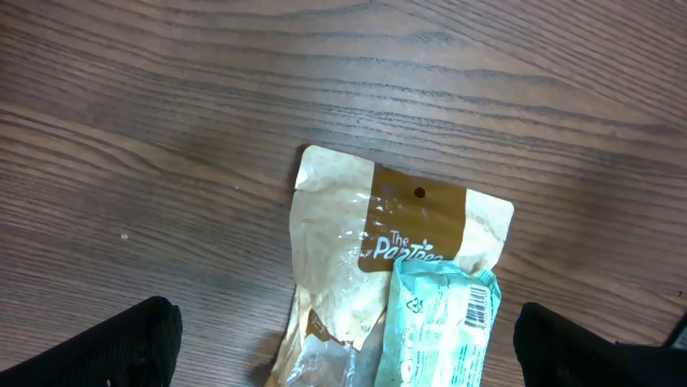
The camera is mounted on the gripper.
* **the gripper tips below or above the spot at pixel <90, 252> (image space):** below
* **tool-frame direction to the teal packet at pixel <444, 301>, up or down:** down
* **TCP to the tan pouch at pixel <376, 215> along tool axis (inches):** 4.0
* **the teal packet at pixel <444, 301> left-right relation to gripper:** right
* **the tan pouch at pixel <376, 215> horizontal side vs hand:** right
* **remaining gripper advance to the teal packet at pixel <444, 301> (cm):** 8.1
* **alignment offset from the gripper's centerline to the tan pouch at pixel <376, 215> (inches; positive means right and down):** 0.7, 1.0
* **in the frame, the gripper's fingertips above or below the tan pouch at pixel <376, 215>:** below
